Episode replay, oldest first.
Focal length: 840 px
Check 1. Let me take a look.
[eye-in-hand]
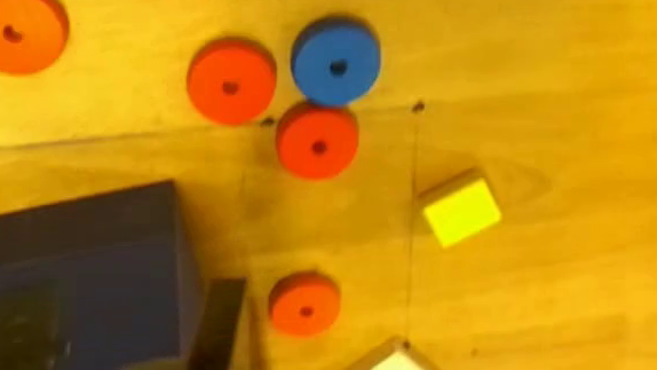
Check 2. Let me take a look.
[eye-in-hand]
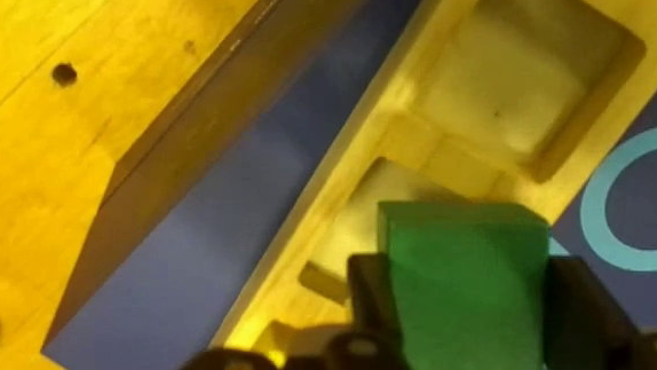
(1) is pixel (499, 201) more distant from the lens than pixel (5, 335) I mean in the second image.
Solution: No.
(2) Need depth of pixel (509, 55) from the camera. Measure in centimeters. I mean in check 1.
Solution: About 37.2 centimeters.
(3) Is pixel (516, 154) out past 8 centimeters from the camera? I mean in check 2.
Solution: Yes.
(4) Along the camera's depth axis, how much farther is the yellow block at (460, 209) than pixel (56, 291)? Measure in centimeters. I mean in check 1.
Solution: About 7.7 centimeters.
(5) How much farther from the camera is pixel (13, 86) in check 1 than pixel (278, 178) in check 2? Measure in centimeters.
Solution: 13.4 centimeters.
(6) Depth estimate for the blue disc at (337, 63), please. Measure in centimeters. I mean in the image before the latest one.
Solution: About 35.6 centimeters.
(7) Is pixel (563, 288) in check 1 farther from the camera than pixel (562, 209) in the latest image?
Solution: Yes.
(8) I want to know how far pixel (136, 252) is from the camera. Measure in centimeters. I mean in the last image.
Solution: About 21.4 centimeters.
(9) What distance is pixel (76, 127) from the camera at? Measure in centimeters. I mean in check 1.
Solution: About 35.6 centimeters.
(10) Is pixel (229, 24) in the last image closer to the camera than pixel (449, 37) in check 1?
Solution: Yes.
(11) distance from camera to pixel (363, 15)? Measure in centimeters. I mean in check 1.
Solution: About 35.0 centimeters.
